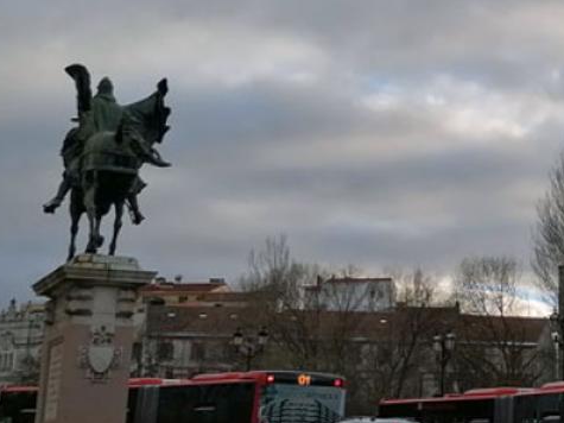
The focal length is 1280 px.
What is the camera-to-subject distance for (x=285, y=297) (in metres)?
79.0

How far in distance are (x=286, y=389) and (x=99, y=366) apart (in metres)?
9.91

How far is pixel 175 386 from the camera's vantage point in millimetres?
40463

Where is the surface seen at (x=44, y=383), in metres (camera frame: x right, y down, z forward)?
(-5.18, 3.78, 29.49)

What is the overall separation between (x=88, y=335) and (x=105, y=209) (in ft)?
9.90

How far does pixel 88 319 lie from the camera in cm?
2718

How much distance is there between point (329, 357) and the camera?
76370mm

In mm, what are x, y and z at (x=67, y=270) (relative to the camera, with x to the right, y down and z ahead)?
(-4345, 1193, 27190)

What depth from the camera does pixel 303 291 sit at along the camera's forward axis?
8019 cm

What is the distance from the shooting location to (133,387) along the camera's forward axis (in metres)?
44.3

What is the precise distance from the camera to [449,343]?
149ft

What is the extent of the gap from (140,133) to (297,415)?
36.1 ft

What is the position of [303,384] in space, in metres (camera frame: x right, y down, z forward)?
(0.62, 4.83, 36.29)

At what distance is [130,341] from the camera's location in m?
27.3

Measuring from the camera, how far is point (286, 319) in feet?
255

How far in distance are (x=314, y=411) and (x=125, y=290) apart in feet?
34.3
